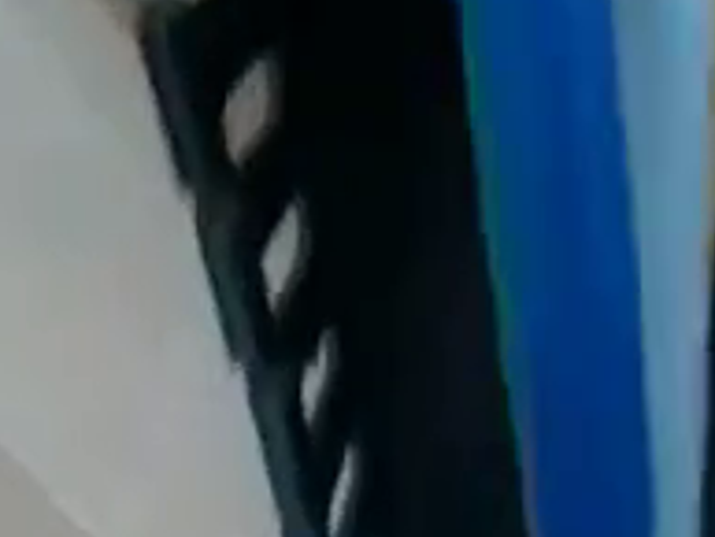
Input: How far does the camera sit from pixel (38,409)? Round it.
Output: I'd estimate 15 cm.
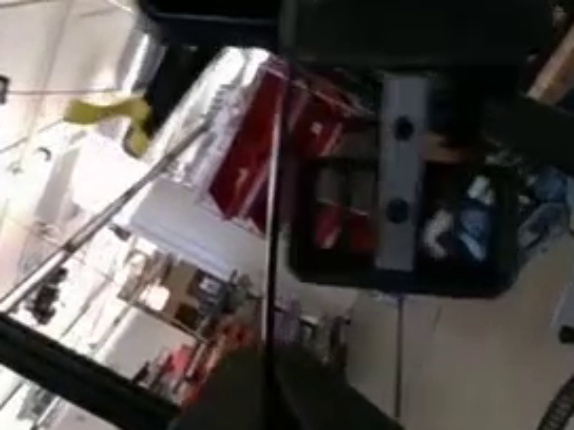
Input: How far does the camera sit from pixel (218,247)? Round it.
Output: I'd estimate 481 cm.
